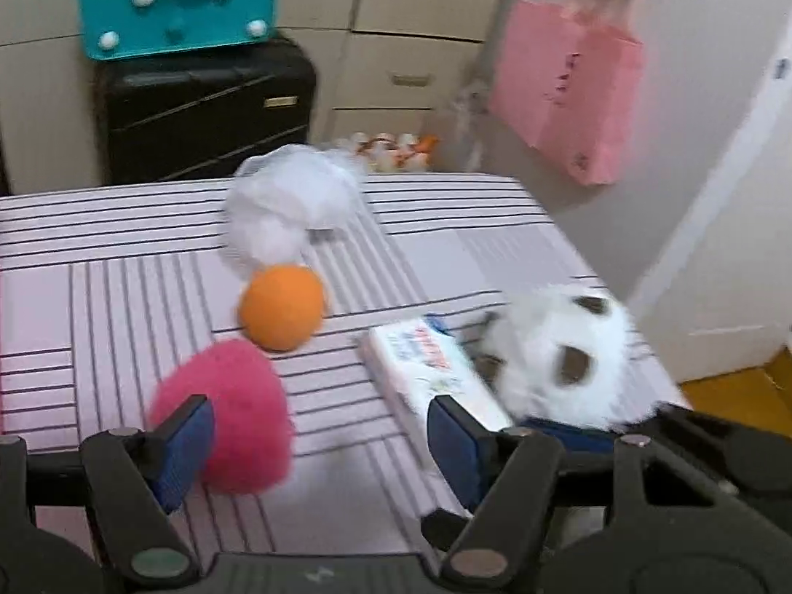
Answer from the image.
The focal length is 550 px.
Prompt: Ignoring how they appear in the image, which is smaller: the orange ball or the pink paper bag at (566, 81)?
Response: The orange ball.

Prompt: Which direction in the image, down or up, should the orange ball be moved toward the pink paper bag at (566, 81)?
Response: Up.

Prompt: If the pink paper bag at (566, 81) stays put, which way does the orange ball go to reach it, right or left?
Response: Right.

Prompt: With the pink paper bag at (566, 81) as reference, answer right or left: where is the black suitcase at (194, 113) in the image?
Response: Left.

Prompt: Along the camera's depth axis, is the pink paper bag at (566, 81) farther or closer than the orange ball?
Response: Farther.

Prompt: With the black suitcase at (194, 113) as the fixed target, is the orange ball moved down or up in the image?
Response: Up.

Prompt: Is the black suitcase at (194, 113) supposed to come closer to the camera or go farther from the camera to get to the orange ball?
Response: Closer.

